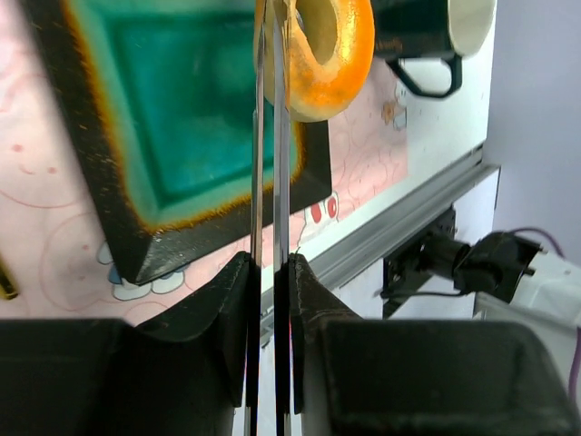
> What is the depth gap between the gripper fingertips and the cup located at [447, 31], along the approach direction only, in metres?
0.200 m
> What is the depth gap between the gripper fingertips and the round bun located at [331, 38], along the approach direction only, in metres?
0.117 m
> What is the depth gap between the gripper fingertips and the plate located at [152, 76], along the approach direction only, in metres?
0.136 m
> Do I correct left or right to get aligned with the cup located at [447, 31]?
Right
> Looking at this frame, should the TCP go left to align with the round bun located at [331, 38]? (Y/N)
N
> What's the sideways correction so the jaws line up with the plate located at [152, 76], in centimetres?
Left: 8.1 cm
